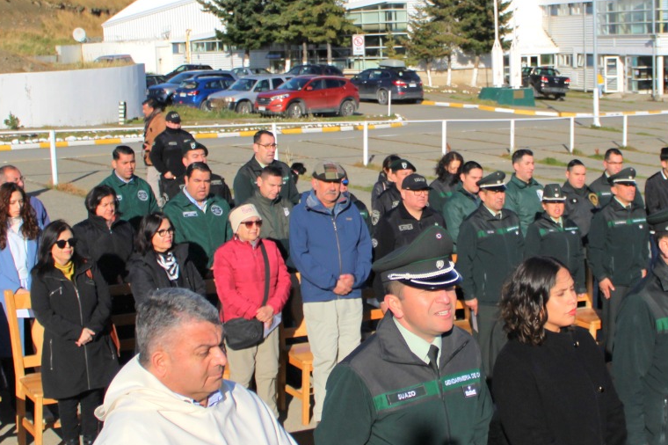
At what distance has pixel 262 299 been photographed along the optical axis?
689 cm

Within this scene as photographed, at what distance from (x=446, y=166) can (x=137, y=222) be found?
3.30 m

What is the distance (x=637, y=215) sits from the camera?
9.18 meters

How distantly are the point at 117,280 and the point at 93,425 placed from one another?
1483 mm

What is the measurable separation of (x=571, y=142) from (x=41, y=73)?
16.0 meters

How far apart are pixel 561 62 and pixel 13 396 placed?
5630cm

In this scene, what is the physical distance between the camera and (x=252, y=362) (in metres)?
7.15

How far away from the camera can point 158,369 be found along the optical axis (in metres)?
2.84

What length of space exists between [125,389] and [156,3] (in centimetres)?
7276

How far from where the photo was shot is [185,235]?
8.28 m

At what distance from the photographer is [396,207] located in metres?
8.92

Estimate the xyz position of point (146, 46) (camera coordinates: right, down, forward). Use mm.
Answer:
(-11675, -11058, 64038)

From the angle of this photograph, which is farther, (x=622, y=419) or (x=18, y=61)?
(x=18, y=61)

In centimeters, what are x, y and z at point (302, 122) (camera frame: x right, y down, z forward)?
(-93, -307, 3099)

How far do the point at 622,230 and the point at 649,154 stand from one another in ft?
59.3

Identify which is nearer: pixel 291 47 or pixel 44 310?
pixel 44 310

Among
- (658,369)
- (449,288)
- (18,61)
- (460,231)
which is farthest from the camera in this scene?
(18,61)

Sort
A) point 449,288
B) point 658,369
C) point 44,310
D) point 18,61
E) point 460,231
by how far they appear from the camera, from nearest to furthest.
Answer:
point 449,288
point 658,369
point 44,310
point 460,231
point 18,61

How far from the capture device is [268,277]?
273 inches

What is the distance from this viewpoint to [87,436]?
6.71 m

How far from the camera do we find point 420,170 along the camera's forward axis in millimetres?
22004

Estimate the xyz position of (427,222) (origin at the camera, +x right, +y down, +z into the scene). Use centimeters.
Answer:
(76, 0, 808)

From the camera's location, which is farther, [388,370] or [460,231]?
[460,231]
